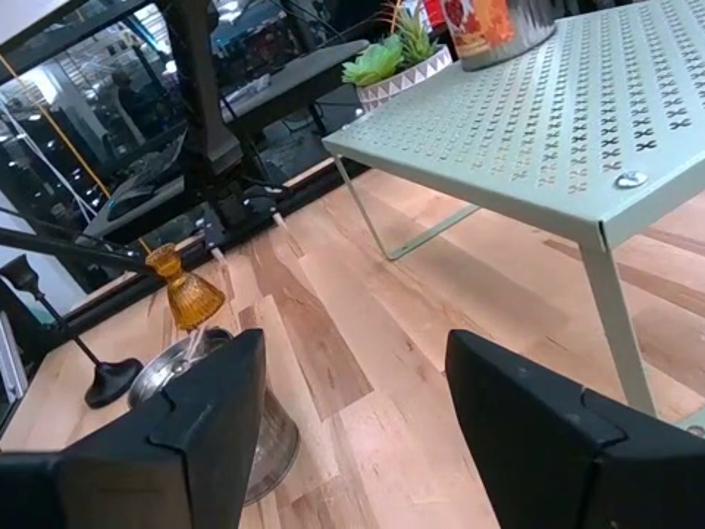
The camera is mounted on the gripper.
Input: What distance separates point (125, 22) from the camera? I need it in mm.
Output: ~3089mm
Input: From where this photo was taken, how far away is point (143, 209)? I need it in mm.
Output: ~1028mm
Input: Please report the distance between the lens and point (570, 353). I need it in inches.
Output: ~12.0in
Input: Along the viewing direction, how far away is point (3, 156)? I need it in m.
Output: ~3.015m
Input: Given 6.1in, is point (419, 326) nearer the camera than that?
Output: no
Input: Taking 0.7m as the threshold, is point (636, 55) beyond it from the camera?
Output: no
